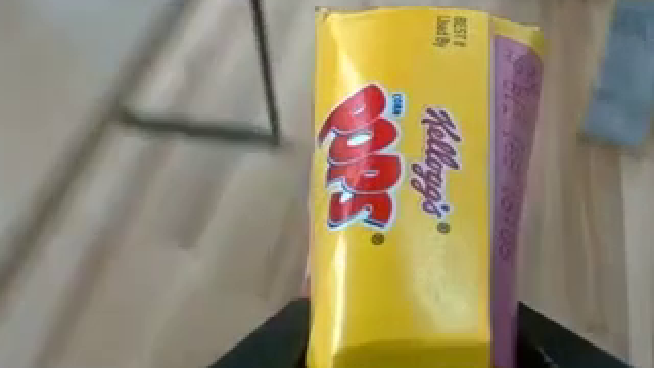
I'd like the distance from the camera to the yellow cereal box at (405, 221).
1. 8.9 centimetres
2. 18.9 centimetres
1
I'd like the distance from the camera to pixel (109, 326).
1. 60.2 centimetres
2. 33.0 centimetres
2
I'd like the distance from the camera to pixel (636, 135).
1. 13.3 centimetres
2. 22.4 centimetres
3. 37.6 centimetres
3
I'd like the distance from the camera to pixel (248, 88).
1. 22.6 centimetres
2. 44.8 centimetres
2
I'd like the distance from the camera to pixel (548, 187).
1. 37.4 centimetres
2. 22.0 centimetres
1
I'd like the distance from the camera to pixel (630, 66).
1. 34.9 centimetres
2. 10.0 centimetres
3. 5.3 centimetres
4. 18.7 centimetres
1
